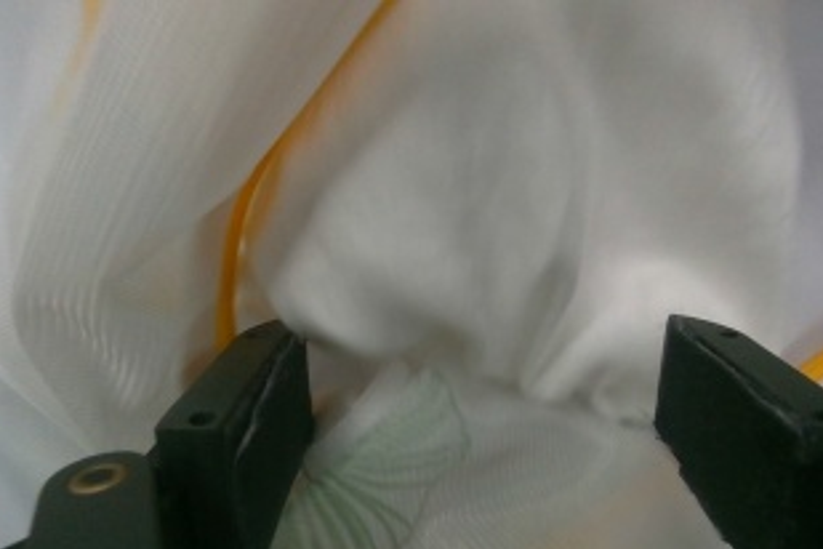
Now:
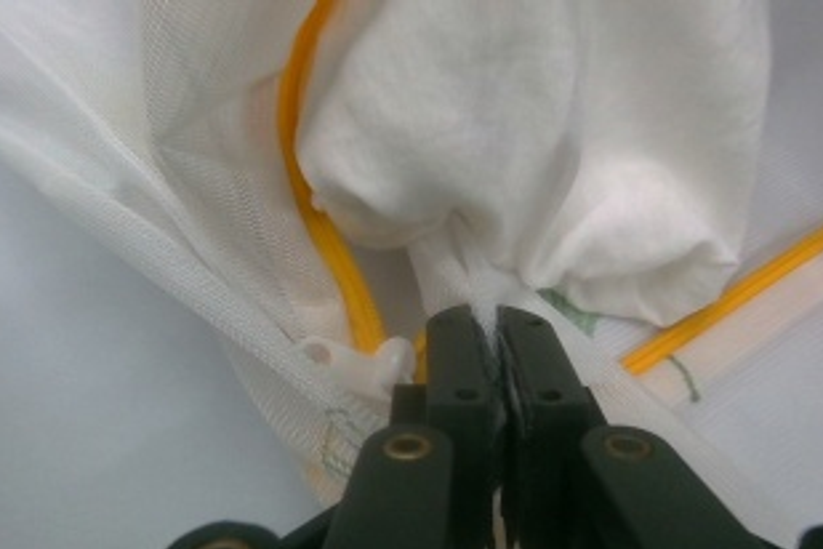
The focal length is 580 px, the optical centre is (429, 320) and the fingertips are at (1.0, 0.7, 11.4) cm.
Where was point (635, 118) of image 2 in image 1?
[647, 223]
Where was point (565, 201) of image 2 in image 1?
[567, 309]
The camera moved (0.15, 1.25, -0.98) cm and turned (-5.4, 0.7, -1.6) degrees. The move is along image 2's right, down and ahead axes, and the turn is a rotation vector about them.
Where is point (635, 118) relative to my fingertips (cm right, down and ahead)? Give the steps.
Same point in image 1: (647, 223)
Lens distortion: small
With the camera's turn undone = (647, 223) rotated by (5.4, -0.7, 1.6) degrees = (647, 173)
Disparity in y = 173 − 118 = 55 px
Pixels from centre = 173 − 320 = -147 px
Depth = (focal length × move down − pixels from centre × move ahead) / disparity = (580 × 1.25 − (-147) × (-0.98)) / 55 = (725 − 144.06) / 55 = 580.94 / 55 = 10.6 cm
Right of the camera = (x − centre x) × depth / focal length = (635 − 429) × 10.6 / 580 = 3.8 cm
Down from the camera = (y − centre y) × depth / focal length = (118 − 320) × 10.6 / 580 = -3.7 cm
From the fingertips = (right, down, depth) − fingertips = (3.8, -3.7, 10.6) − (1.0, 0.7, 11.4) = (2.8, -4.4, -0.8) cm
If I closed now, would that point be between the fingertips? no
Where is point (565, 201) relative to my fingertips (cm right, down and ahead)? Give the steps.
Same point in image 1: (567, 309)
Lens distortion: small
With the camera's turn undone = (567, 309) rotated by (5.4, -0.7, 1.6) degrees = (561, 258)
Disparity in y = 258 − 201 = 57 px
Pixels from centre = 258 − 320 = -62 px
Depth = (focal length × move down − pixels from centre × move ahead) / disparity = (580 × 1.25 − (-62) × (-0.98)) / 57 = (725 − 60.76) / 57 = 664.24 / 57 = 11.7 cm
Right of the camera = (x − centre x) × depth / focal length = (565 − 429) × 11.7 / 580 = 2.7 cm
Down from the camera = (y − centre y) × depth / focal length = (201 − 320) × 11.7 / 580 = -2.4 cm
From the fingertips = (right, down, depth) − fingertips = (2.7, -2.4, 11.7) − (1.0, 0.7, 11.4) = (1.7, -3.1, 0.3) cm
If I closed now, would that point be between the fingertips? no
